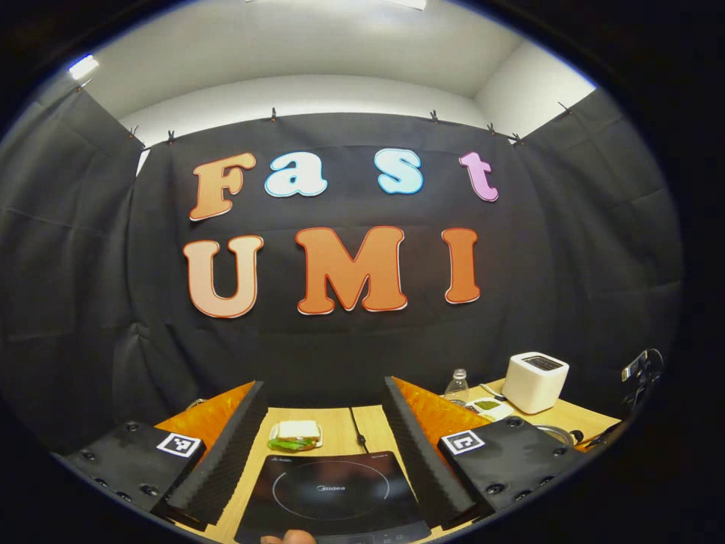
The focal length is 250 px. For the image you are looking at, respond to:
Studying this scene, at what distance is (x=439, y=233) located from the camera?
0.852 meters

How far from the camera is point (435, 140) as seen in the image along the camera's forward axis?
35.62 inches

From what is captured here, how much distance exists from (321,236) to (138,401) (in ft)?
3.268

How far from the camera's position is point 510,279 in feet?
2.894

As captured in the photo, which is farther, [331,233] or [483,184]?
[483,184]

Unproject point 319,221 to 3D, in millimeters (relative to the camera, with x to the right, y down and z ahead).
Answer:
(-142, -192, 784)

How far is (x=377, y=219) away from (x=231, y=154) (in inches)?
26.51

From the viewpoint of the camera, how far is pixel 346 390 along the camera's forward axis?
74.8 centimetres

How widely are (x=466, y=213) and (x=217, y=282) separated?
3.218 ft

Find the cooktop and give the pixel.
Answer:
(329, 491)

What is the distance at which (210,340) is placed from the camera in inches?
27.55

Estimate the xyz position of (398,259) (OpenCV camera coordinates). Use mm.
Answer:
(123, -48, 813)

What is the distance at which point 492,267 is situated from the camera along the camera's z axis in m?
0.876

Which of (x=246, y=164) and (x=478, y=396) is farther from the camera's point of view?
(x=246, y=164)

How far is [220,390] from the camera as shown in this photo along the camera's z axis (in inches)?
26.93

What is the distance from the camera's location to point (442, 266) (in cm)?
84.3

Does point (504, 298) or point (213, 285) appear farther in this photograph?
point (504, 298)

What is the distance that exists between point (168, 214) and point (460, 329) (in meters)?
1.261
